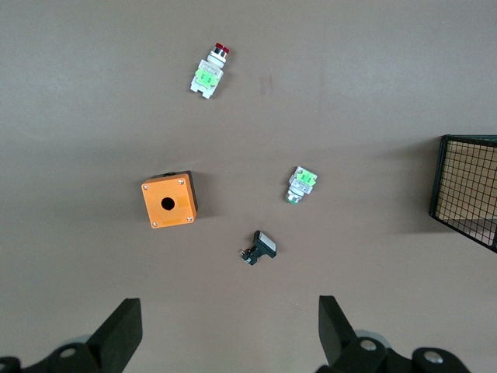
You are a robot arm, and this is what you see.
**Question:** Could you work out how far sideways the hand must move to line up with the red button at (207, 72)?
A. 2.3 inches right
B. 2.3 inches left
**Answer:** B.

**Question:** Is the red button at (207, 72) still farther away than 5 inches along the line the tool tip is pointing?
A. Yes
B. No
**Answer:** A.

